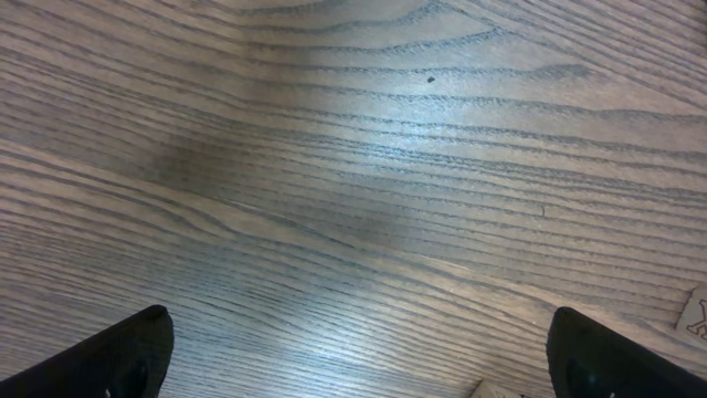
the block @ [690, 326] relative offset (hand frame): Right by 20.7 cm, down by 9.5 cm and forward by 9.2 cm
